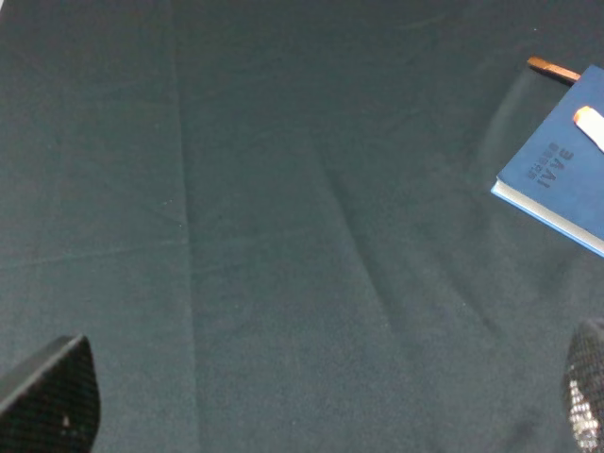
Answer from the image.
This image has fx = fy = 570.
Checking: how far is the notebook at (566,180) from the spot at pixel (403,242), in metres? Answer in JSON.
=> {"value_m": 0.130}
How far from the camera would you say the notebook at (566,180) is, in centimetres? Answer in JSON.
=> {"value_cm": 42.6}
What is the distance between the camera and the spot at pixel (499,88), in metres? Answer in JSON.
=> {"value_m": 0.504}
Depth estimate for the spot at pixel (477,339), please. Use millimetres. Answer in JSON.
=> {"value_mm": 371}
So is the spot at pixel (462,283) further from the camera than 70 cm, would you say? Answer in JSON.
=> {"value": false}
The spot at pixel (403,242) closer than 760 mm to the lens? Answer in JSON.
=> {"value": true}
